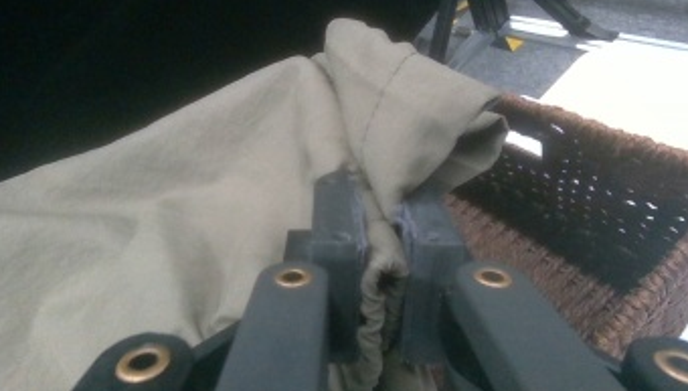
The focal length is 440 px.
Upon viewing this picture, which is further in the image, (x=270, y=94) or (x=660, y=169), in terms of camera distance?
(x=660, y=169)

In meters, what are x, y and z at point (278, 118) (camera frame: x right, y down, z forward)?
(-0.022, -0.026, 0.144)

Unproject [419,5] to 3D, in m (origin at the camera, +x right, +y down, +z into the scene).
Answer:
(0.232, -0.585, 1.332)

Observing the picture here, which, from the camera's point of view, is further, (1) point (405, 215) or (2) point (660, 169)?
(2) point (660, 169)

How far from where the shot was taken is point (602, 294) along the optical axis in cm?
27.5

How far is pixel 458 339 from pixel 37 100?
3.143ft

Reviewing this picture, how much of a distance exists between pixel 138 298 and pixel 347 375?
81 mm

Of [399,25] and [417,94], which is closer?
[417,94]

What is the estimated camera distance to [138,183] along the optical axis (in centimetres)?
17.2

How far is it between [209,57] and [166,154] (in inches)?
34.98

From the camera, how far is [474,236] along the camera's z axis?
1.103ft

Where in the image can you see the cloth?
[205, 227]

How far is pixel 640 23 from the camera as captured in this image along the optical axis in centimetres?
123.4

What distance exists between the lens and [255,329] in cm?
6.1

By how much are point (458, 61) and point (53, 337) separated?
4.718 feet

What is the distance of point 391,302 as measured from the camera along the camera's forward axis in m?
0.085

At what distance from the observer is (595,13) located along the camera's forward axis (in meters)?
1.326

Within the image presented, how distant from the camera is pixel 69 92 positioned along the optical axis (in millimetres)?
823
